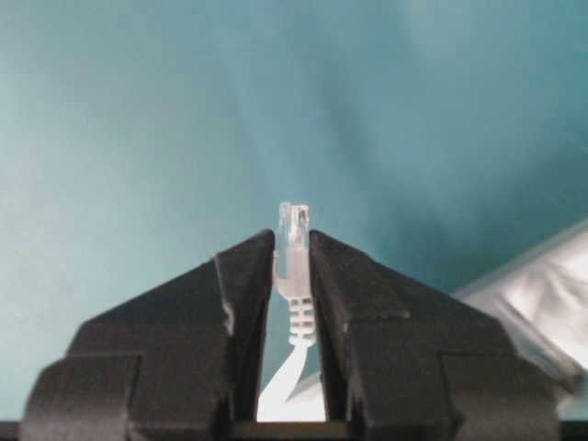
What depth would a depth sensor at the camera report for the spot at pixel column 212, row 208 (m)? -> The spot at pixel column 212, row 208 sits about 0.215 m away.
What depth would a depth sensor at the camera report for the spot at pixel column 16, row 368 (m)? -> The spot at pixel column 16, row 368 sits about 0.237 m away.
What depth would a depth sensor at the camera report for the spot at pixel column 364, row 143 (m)? -> The spot at pixel column 364, row 143 sits about 0.202 m away.
What depth would a depth sensor at the camera report for the spot at pixel column 231, row 284 (m)? -> The spot at pixel column 231, row 284 sits about 0.103 m away.
What depth would a depth sensor at the camera report for the spot at pixel column 355, row 124 (m)? -> The spot at pixel column 355, row 124 sits about 0.202 m away.
What depth would a depth sensor at the camera report for the spot at pixel column 363, row 238 (m)? -> The spot at pixel column 363, row 238 sits about 0.203 m away.
I'd like the distance from the camera to the spot at pixel column 336, row 76. In m, please. -> 0.202 m or so.
